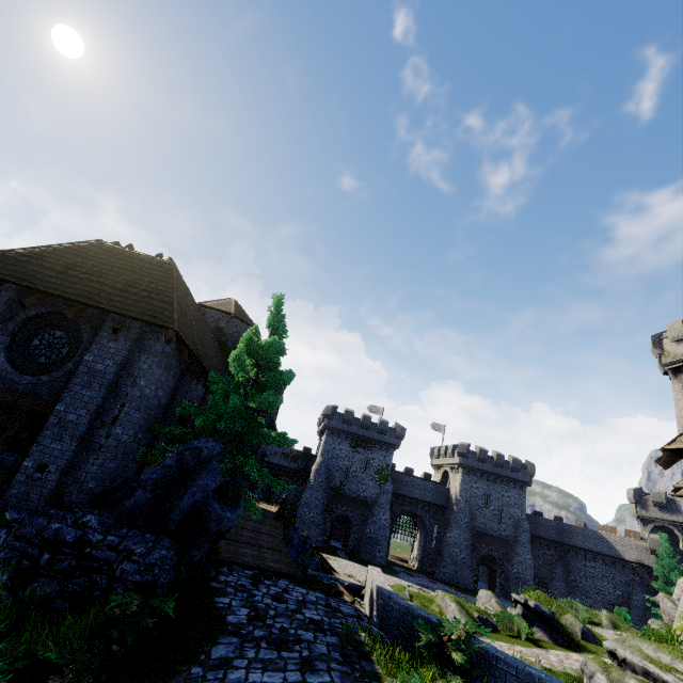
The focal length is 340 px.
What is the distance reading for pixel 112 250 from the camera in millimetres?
12883

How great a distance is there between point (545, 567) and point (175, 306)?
58.3 m

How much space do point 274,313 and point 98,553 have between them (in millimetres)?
9756

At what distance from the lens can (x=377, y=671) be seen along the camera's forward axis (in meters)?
6.27

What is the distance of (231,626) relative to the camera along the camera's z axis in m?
7.00

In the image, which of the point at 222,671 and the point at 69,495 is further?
the point at 69,495

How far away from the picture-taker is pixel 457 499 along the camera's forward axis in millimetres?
46938

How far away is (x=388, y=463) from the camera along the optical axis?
46906 mm

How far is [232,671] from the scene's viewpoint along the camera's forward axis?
5.72 meters

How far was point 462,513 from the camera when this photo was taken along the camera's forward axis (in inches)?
1795

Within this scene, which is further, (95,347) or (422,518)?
(422,518)

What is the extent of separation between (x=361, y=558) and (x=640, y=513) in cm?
3785

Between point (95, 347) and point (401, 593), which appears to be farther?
point (401, 593)

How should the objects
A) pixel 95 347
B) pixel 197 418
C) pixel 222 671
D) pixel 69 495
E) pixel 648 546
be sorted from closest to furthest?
pixel 222 671, pixel 69 495, pixel 95 347, pixel 197 418, pixel 648 546

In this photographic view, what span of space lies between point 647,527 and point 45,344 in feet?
212

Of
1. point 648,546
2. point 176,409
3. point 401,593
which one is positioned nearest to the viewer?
point 176,409

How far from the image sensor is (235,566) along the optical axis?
10.1 metres

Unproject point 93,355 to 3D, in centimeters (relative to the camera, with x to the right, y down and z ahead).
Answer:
(-724, 42, 997)

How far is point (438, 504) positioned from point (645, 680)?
39.6 metres

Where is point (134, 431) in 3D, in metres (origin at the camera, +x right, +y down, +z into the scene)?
(-6.60, 2.88, 10.92)

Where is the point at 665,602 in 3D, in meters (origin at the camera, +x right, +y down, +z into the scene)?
(22.85, 18.41, 24.09)

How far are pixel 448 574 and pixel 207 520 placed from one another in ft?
147

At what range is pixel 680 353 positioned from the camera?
30.2m
